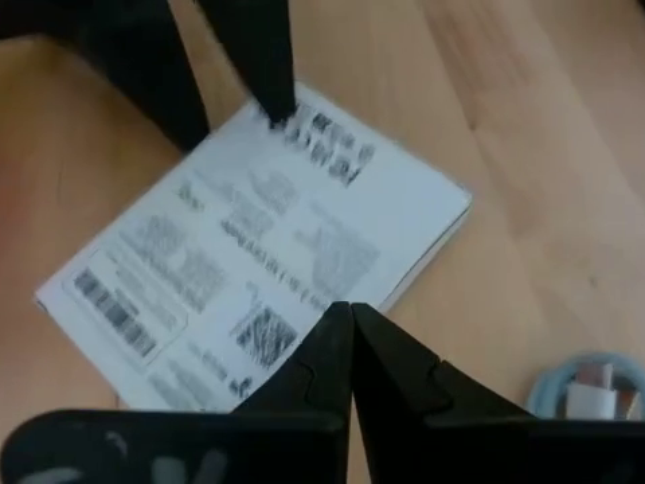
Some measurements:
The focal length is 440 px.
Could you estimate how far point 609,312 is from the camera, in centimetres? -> Close to 14.5 centimetres.
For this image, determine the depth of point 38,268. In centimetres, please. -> Estimated at 14.6 centimetres.
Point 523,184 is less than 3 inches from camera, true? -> No.
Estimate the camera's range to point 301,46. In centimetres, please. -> About 18.9 centimetres.
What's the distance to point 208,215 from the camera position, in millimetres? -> That's 139 millimetres.
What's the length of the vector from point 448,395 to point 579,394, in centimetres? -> I get 8.5 centimetres.
